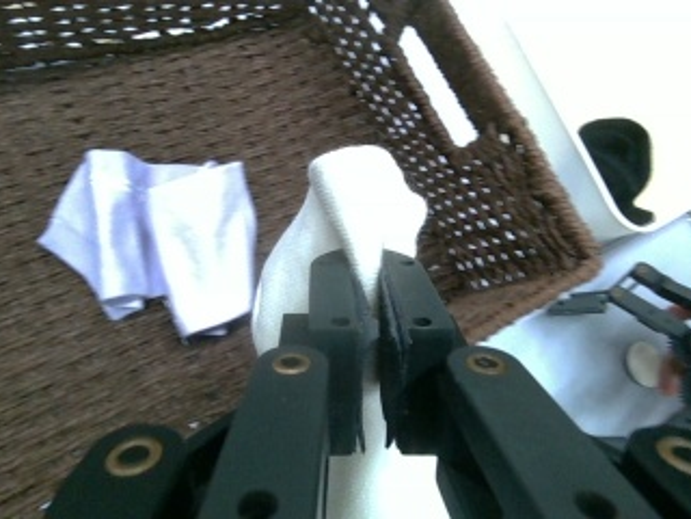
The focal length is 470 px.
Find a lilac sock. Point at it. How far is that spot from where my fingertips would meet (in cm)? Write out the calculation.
Where the fingertips would meet: at (358, 290), depth ≈ 11.4 cm
Lilac sock: at (152, 243), depth ≈ 26.0 cm
Forward = object depth - fingertip depth = 26.0 - 11.4 = 14.6 cm
Right of the fingertips ≈ -10.2 cm
Down from the fingertips ≈ -1.7 cm
Distance = sqrt(forward^2 + right^2 + down^2) = sqrt(14.6^2 + (-10.2)^2 + (-1.7)^2) = 17.9 cm
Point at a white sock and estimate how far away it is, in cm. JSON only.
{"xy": [350, 206], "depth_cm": 12.3}
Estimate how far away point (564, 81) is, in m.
0.42
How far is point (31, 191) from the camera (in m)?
0.27
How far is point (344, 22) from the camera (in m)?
0.32
